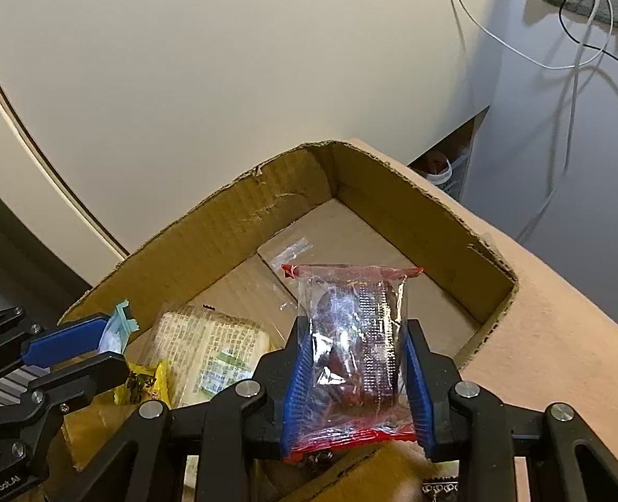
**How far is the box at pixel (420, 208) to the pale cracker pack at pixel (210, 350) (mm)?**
I get 146 millimeters.

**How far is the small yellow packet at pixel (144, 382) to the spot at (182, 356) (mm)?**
I get 29 millimeters.

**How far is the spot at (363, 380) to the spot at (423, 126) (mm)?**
I get 420 millimeters.

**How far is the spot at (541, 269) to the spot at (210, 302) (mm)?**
I get 249 millimeters.

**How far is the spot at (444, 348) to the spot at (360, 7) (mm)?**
I get 293 millimeters.

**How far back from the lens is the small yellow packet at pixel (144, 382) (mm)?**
About 155 millimeters from the camera.

